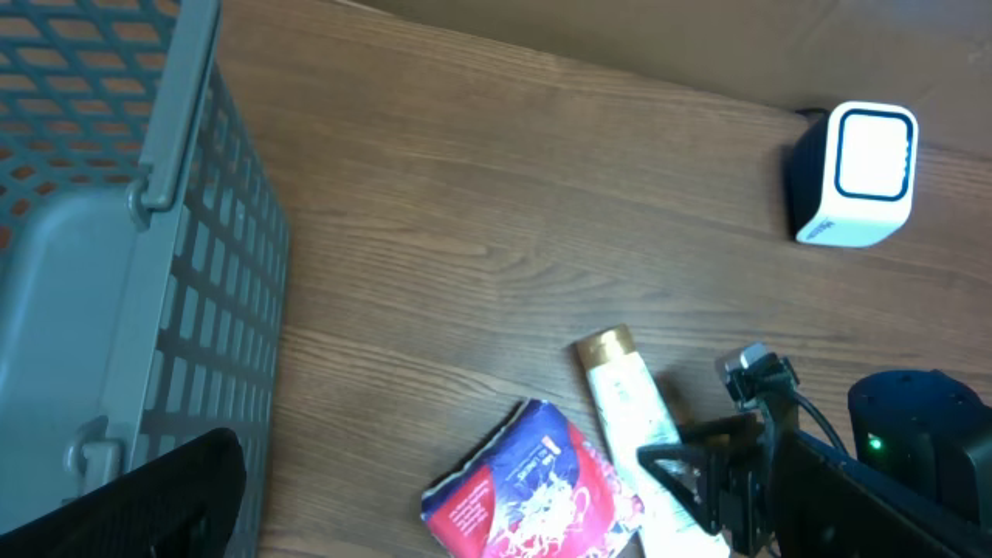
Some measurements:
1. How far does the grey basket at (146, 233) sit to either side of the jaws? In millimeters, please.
left: 146
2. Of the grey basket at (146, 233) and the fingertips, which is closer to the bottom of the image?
The fingertips.
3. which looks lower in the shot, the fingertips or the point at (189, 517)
The point at (189, 517).
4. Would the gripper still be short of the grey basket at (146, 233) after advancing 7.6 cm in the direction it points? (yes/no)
Yes.
